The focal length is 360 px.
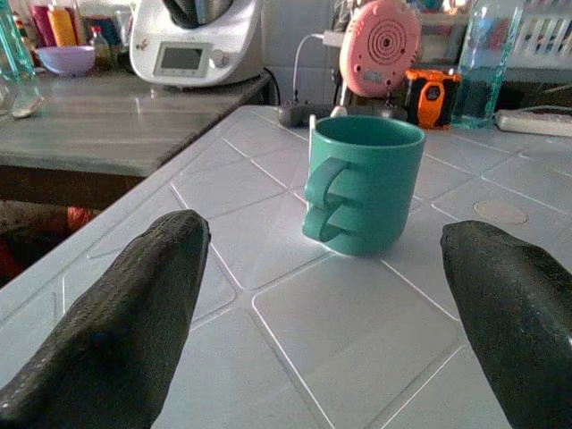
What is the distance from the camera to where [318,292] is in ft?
0.809

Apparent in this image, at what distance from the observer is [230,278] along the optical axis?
25.8cm

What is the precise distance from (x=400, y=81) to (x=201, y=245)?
604 mm

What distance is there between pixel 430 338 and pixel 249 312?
0.110 meters

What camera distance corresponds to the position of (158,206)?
1.150 ft

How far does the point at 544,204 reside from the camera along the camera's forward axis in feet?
1.197

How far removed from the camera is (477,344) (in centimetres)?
8.4

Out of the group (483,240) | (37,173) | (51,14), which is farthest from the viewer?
(51,14)

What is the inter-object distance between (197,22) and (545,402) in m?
0.878

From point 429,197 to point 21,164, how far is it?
513 mm

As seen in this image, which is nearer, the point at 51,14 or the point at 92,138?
the point at 92,138

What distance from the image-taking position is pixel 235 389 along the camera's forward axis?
181mm

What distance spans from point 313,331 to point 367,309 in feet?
0.135

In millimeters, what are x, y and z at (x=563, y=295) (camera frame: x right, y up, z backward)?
(48, -15, -62)

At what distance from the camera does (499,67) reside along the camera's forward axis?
0.553m

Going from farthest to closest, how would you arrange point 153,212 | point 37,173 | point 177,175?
1. point 37,173
2. point 177,175
3. point 153,212

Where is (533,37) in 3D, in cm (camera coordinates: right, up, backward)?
(40.1, 27.9, -58.6)

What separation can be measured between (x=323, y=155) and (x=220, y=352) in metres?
0.137

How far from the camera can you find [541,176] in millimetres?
424

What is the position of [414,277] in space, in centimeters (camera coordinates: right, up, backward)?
(9.3, -4.9, -26.2)

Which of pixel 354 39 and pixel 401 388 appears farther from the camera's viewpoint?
pixel 354 39

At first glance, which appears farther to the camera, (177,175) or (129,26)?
(129,26)

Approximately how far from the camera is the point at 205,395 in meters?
0.178
